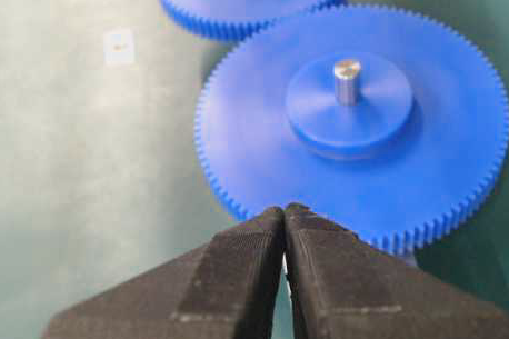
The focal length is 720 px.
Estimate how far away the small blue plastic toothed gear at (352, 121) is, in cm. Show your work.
Physical span: about 15.0 cm
Edge pixels: (204, 88), (504, 155)
Span in the image = sqrt((504 - 204)^2 + (155 - 88)^2) = 307 px
Distance from the camera = focal length * physical span / span in the image = 720 * 15.0 / 307 = 35.2 cm
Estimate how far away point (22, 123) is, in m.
0.440
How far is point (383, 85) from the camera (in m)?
0.344
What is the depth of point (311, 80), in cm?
35.0
